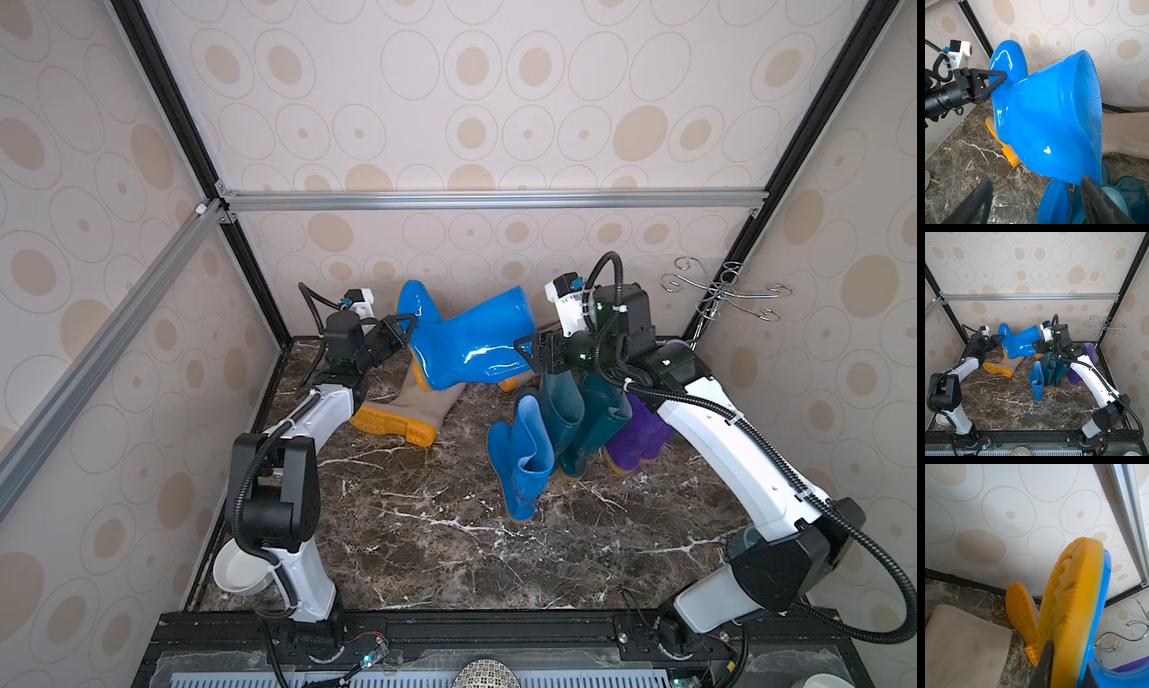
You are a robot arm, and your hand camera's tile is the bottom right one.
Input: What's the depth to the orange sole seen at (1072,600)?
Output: Around 6.4 cm
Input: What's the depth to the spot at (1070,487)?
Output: Around 24.1 cm
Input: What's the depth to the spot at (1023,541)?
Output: Around 33.5 cm
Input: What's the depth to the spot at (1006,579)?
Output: Around 44.3 cm
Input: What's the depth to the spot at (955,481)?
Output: Around 22.9 cm
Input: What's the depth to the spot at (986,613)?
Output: Around 36.7 cm
